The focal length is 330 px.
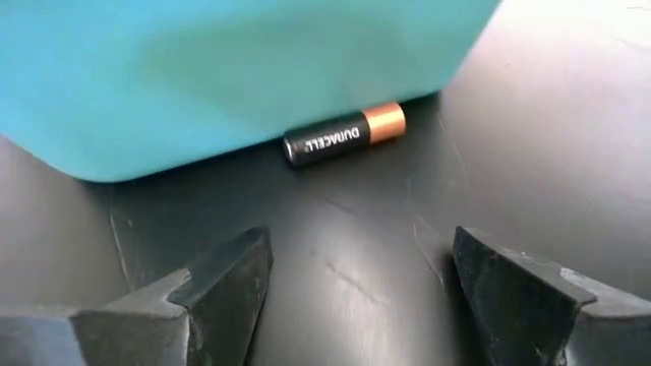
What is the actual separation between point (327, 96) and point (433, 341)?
80 mm

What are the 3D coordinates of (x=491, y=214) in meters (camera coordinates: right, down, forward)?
(0.057, 0.010, 0.116)

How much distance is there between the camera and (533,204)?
119 mm

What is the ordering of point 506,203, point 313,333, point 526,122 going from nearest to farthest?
point 313,333 → point 506,203 → point 526,122

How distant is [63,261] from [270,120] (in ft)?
0.238

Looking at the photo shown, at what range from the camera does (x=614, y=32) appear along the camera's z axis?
0.631ft

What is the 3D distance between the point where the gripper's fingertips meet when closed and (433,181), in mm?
36

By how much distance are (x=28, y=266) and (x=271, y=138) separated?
3.12 inches

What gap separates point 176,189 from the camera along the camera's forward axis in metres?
0.110

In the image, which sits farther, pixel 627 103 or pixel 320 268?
pixel 627 103

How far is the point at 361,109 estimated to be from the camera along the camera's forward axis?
12.3 centimetres

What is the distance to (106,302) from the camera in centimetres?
8.8

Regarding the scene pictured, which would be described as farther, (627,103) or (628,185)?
(627,103)

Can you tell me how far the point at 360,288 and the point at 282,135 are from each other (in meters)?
0.062

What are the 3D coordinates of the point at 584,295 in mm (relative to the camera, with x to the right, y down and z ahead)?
(48, 20, 61)

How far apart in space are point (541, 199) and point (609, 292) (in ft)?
0.216

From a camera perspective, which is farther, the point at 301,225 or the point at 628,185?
the point at 628,185

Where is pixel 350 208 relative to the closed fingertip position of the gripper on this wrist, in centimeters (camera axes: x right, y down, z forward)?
(-0.3, -1.1, 0.2)

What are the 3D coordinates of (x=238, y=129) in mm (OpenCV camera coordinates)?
(-29, -18, 107)

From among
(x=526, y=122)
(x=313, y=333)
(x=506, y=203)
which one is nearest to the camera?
(x=313, y=333)

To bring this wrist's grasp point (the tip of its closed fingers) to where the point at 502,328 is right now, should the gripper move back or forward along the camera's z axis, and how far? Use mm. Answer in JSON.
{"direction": "back", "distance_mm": 29}

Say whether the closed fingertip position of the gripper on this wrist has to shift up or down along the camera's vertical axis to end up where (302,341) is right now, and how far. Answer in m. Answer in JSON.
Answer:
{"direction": "down", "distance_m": 0.023}

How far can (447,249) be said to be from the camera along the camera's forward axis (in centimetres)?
10.6

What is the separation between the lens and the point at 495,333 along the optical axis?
8.3 cm

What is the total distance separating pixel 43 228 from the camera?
98 millimetres

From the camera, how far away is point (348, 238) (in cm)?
10.5

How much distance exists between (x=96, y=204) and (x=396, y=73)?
0.349 ft
